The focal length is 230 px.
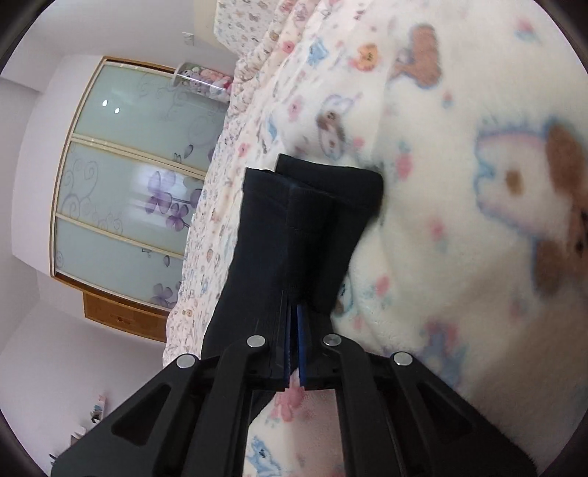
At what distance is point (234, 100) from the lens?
0.788 metres

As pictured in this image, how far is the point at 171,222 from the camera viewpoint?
79.27 inches

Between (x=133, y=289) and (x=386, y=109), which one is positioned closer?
(x=386, y=109)

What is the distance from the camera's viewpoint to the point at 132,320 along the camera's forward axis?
2627 millimetres

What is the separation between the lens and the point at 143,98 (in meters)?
1.499

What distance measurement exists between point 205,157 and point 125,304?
1.884 metres

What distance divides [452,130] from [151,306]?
2.854 m

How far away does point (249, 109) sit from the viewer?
19.48 inches

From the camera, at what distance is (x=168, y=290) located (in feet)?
7.268

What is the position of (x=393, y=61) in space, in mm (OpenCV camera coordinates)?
(51, -91, 81)

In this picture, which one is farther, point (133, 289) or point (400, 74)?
point (133, 289)

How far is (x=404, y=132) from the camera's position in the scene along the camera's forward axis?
0.253 ft

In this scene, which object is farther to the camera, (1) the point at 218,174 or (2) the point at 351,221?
(1) the point at 218,174

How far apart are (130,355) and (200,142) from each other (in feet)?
10.044

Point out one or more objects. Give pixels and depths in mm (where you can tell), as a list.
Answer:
- pants (257, 234)
- blanket (459, 257): 57 mm

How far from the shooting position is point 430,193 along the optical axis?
2.64 inches

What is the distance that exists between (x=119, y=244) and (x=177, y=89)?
1663 mm

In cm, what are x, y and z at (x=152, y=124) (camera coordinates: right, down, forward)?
(-133.9, -108.5, 163.3)
